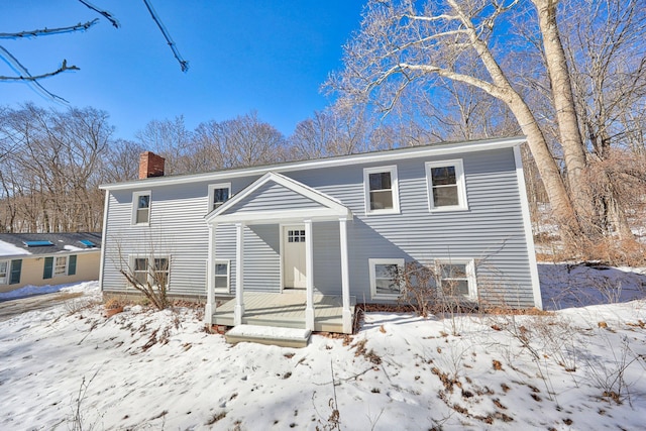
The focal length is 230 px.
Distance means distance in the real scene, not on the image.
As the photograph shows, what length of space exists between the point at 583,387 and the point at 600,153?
1318cm

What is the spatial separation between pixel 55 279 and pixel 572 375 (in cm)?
2405

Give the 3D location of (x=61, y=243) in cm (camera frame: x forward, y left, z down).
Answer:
(1609, 1818, 196)

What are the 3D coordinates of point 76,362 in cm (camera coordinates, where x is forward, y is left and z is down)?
(567, 603, 360)

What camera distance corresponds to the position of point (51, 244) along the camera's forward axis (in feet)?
51.1

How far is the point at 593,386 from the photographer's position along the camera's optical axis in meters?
3.36

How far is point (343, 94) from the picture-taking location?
42.5ft

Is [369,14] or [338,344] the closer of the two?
[338,344]

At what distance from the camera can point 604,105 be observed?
12148 millimetres

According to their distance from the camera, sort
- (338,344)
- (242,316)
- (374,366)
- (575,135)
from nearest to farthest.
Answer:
(374,366) → (338,344) → (242,316) → (575,135)

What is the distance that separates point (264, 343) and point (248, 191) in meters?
3.93

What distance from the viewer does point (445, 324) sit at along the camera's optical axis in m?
5.54

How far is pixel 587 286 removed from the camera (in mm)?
6984

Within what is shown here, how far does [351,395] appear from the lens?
12.2ft

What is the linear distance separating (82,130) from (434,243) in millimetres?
33693

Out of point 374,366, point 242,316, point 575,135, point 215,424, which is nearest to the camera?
point 215,424

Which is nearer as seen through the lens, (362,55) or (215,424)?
(215,424)

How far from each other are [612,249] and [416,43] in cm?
1163

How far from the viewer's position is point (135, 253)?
9.77 metres

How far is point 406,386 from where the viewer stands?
3854mm

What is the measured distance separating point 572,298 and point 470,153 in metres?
5.08

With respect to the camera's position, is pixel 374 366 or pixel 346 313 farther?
pixel 346 313

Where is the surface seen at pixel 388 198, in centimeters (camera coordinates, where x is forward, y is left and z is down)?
(757, -212, -56)
